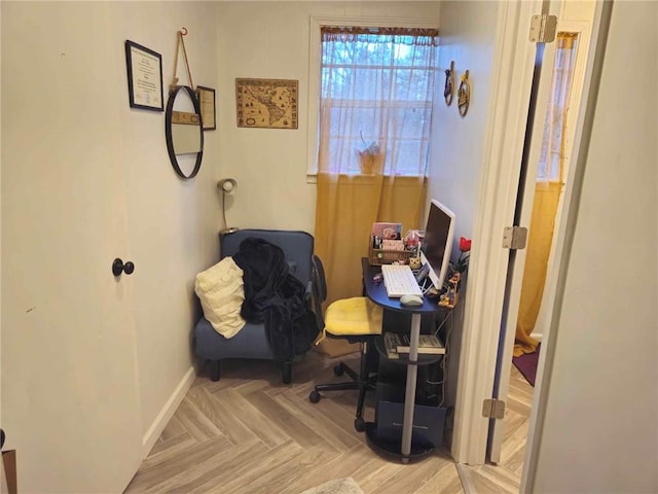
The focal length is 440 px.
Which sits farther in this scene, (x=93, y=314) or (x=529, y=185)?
(x=529, y=185)

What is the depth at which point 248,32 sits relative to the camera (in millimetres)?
2973

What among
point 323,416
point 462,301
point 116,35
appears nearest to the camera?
point 116,35

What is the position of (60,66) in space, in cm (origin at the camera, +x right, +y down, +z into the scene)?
(-76, -51, 123)

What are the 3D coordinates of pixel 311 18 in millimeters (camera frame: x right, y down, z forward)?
(-121, -1534, 2938)

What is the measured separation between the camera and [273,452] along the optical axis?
215cm

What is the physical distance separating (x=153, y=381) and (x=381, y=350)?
1127 mm

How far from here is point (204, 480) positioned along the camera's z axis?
6.41 feet

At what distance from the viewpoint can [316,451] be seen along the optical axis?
215 centimetres

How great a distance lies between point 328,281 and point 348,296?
0.19 metres

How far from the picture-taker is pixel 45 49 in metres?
1.17

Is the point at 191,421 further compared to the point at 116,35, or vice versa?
the point at 191,421

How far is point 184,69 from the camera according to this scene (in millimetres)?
2367

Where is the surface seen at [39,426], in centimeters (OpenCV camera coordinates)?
(-83, 51, 125)

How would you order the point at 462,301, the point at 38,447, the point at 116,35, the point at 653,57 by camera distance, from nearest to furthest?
the point at 653,57 < the point at 38,447 < the point at 116,35 < the point at 462,301

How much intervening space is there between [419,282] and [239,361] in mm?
1448

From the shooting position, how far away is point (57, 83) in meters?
1.22

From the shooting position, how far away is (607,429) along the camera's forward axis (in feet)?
2.72

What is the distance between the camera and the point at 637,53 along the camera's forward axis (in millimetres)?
760

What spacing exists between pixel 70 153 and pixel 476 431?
6.49 feet

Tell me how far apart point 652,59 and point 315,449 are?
6.70 feet

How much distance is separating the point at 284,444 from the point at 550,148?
7.95 ft

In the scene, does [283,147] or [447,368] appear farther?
[283,147]
